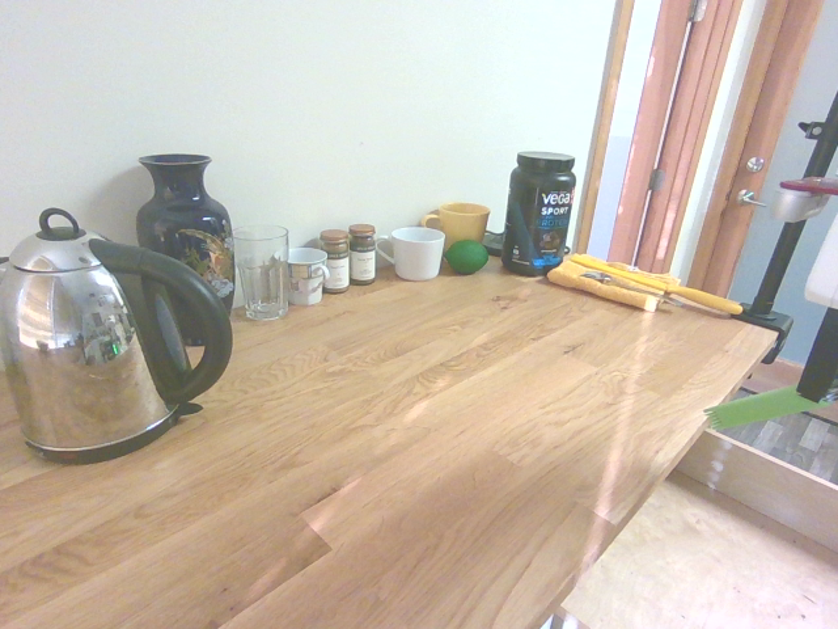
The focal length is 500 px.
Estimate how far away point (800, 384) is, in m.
0.437
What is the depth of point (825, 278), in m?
0.338
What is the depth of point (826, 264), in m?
0.337
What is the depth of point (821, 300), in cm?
34.5
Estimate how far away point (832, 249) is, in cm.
33.4
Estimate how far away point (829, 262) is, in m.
0.336
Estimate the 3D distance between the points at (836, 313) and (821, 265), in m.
0.090
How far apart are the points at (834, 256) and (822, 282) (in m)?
0.018
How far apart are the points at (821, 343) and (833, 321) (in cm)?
2.2
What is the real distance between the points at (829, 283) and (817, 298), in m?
0.013
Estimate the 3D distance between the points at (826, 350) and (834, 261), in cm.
11.8
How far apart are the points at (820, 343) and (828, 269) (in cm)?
11.1
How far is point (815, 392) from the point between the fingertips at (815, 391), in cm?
1.2
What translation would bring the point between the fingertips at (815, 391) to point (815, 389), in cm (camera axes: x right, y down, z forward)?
-0.8, -0.3, -1.0
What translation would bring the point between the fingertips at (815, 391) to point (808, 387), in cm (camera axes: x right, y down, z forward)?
-1.1, -0.4, -0.7
